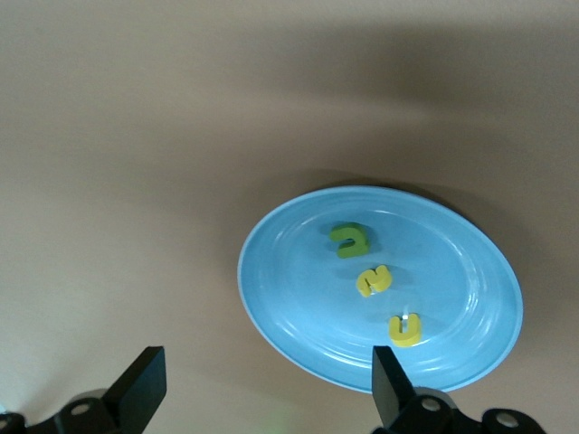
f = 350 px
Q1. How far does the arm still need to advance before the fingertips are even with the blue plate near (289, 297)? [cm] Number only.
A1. 12.1

